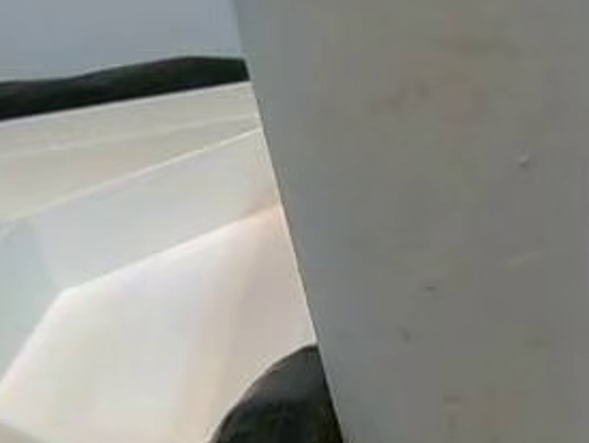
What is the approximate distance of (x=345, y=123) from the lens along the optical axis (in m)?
0.06

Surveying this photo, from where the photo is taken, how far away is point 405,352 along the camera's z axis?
0.06 metres

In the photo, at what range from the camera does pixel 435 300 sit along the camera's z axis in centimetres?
6.1

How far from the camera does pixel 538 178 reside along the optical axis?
2.26 inches

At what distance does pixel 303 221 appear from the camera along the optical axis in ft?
0.22

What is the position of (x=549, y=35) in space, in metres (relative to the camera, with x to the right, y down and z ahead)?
(0.016, -0.012, 0.055)

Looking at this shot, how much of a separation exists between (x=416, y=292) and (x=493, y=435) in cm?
1.2

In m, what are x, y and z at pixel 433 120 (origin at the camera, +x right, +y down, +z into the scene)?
(0.009, -0.007, 0.058)

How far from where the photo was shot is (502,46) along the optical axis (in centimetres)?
5.5

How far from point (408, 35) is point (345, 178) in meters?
0.01

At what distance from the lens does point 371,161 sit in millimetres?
61

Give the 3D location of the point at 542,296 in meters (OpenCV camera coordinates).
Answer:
(0.017, 0.005, 0.059)

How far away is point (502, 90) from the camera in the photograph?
0.184ft

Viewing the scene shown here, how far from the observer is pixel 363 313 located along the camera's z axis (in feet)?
0.21

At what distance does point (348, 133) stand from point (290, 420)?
0.03 m
